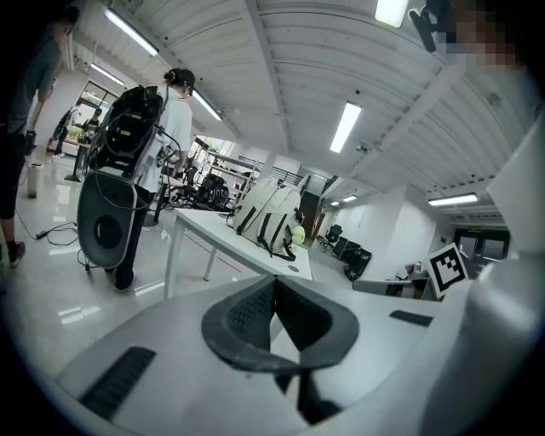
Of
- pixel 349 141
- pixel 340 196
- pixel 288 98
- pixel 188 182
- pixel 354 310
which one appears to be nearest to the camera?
pixel 354 310

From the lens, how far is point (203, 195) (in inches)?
120.87

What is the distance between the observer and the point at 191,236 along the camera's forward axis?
1889 millimetres

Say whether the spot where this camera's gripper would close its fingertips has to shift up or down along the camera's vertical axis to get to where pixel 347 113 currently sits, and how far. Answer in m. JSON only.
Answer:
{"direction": "up", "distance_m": 1.350}

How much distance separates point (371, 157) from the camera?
7.306 feet

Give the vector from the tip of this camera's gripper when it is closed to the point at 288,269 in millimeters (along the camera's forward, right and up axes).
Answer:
(435, 51, -197)

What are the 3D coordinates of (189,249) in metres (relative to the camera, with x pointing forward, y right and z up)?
(1.531, -1.161, -0.499)

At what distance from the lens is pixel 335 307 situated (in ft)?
0.19

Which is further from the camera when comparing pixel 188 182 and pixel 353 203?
pixel 353 203

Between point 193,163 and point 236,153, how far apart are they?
1.61 metres

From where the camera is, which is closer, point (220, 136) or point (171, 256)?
point (171, 256)

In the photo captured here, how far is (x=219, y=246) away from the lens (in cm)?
57.5

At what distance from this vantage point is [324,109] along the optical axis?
71.80 inches

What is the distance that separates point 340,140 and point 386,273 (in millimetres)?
3030

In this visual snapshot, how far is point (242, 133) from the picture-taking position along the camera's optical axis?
386.4 cm

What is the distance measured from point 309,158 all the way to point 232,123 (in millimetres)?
2643

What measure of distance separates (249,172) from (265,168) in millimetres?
611

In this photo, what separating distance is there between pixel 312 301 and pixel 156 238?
205.4 centimetres

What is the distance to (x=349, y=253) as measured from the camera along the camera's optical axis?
3.61 metres

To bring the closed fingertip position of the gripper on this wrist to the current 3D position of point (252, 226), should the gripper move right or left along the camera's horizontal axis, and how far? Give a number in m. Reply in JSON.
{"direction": "left", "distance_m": 0.131}

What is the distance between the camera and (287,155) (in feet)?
12.61

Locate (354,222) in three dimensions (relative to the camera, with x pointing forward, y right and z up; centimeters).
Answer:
(444.2, 302.2, -35.9)

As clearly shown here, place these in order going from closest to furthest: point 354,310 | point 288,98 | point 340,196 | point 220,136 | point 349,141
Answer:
1. point 354,310
2. point 288,98
3. point 349,141
4. point 220,136
5. point 340,196

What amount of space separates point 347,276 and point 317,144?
3.83 m

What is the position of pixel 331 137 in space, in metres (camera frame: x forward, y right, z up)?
(2.520, 1.271, 1.704)

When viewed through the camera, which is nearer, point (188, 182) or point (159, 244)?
point (159, 244)

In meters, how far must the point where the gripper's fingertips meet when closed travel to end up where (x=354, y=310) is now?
0.07
